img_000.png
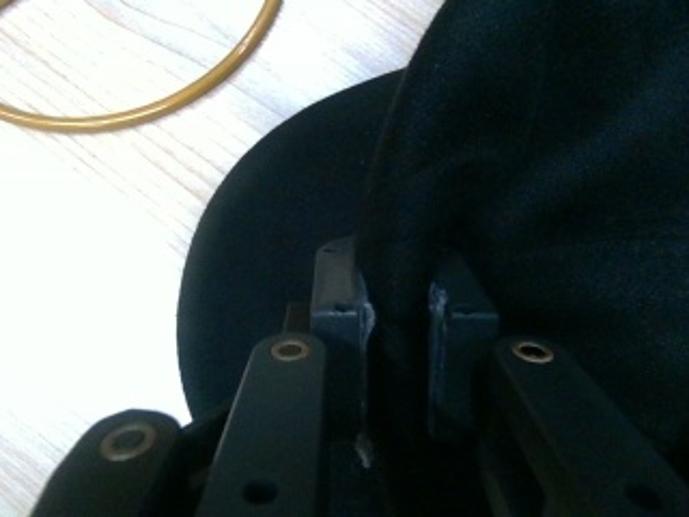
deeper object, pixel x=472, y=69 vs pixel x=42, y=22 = Pixel x=42, y=22
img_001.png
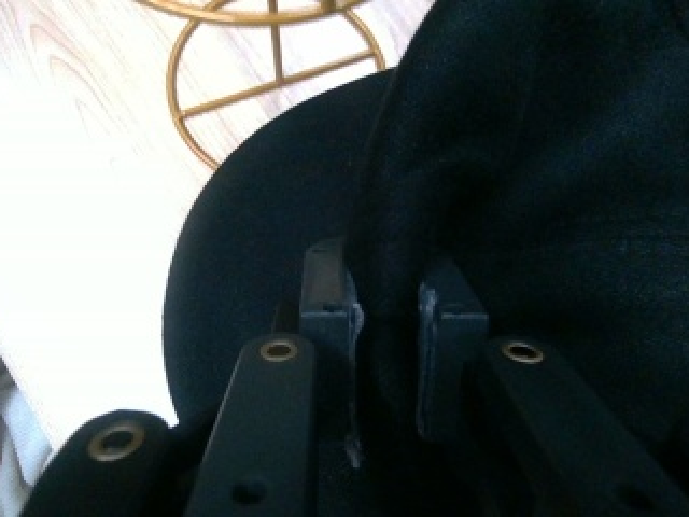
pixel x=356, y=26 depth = 14 inches
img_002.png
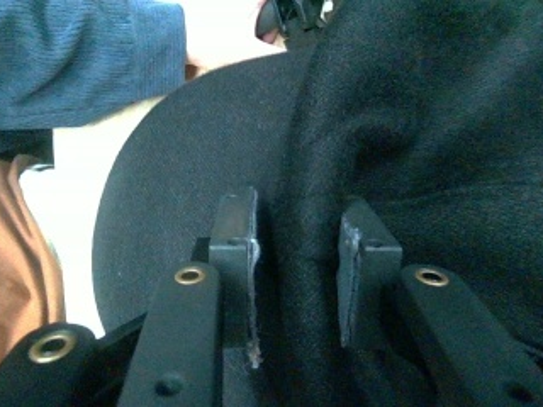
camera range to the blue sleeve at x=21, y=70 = 11 inches
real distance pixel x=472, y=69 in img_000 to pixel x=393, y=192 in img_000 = 1 inch
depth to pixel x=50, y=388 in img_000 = 6 inches
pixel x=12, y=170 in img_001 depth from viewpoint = 12 inches
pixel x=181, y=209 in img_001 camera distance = 13 inches
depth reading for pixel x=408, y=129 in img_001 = 4 inches
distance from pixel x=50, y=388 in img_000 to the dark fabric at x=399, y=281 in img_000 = 6 inches
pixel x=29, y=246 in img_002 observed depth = 13 inches
